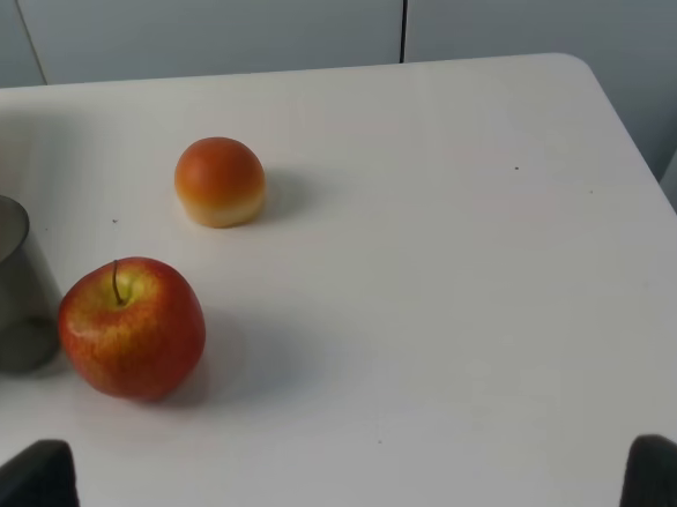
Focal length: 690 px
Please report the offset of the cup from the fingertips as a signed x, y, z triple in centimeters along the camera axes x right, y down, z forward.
(-17.7, -2.7, 26.3)

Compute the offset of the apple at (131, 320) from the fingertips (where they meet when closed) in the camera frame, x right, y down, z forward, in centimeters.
(-10.8, -1.0, 25.8)

